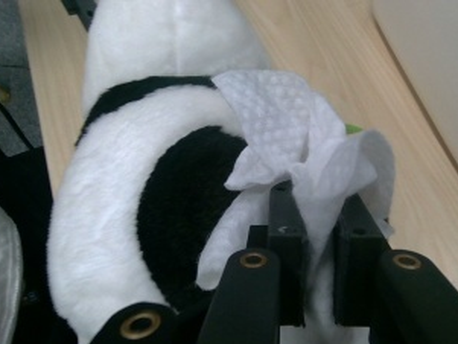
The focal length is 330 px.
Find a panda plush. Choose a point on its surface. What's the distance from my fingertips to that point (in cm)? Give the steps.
Where the fingertips would meet: at (302, 201), depth ≈ 11.2 cm
Panda plush: at (177, 165), depth ≈ 14.4 cm
Ahead = object depth − fingertip depth = 14.4 − 11.2 = 3.2 cm
Right of the fingertips ≈ -5.2 cm
Down from the fingertips ≈ -1.4 cm
Distance = √(ahead² + right² + down²) = √(3.2² + (-5.2)² + (-1.4)²) = 6.3 cm
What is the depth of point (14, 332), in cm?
30.0
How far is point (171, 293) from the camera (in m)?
0.127
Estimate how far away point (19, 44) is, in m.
1.169
